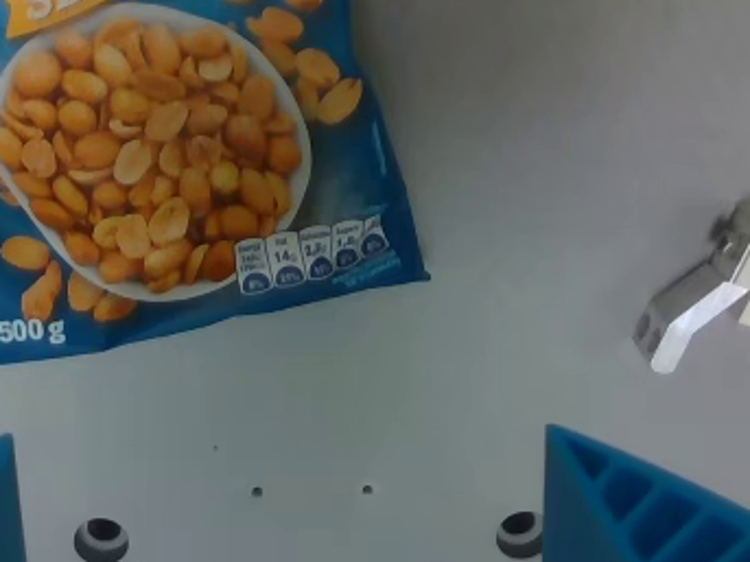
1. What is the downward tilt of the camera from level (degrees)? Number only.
71
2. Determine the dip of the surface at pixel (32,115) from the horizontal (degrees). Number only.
18
